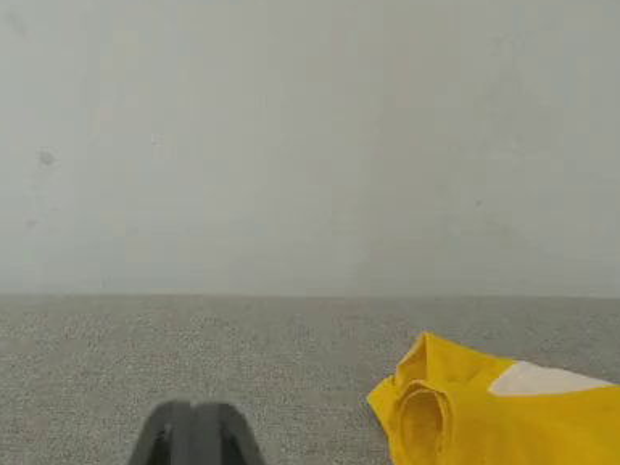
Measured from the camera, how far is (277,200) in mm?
559

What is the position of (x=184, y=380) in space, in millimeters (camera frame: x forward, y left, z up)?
(347, 56, -66)

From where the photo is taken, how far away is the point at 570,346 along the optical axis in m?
0.412

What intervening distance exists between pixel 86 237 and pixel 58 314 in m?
0.157

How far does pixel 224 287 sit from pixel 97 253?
0.317 feet

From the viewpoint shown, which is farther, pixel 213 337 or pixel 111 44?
pixel 111 44

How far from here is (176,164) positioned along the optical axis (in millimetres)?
544

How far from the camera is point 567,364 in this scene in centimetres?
39.2

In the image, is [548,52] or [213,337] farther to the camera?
[548,52]

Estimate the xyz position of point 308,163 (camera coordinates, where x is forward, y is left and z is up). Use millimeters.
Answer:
(550, 3, 46)

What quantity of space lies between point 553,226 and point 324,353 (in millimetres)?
261

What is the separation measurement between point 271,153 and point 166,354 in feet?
0.687

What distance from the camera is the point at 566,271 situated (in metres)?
0.595

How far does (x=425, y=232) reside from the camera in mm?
577

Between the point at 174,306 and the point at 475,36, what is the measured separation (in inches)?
10.00

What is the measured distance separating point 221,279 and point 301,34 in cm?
18.1

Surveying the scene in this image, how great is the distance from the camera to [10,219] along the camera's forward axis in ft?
1.815

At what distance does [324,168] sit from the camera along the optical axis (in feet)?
1.813

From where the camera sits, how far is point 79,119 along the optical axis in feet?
1.727

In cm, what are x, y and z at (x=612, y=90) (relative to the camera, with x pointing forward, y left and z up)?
(54.4, -18.8, 8.8)

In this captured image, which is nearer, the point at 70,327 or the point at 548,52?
the point at 70,327
